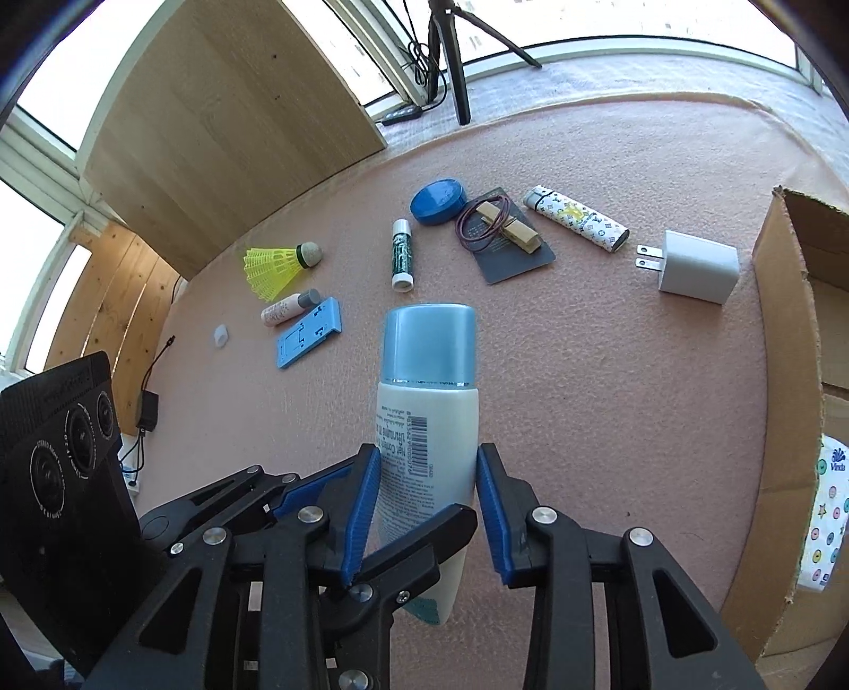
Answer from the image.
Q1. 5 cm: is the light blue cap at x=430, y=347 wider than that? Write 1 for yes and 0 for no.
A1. 0

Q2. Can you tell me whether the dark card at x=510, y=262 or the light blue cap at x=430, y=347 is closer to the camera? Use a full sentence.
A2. The dark card at x=510, y=262 and the light blue cap at x=430, y=347 differ in depth, and the closer of them is the light blue cap.

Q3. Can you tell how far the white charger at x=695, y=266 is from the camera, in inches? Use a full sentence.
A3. The white charger at x=695, y=266 is at a depth of 4.8 in.

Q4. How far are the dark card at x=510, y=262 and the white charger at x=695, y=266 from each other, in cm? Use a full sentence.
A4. Going straight from the dark card at x=510, y=262 to the white charger at x=695, y=266 covers 12.3 cm.

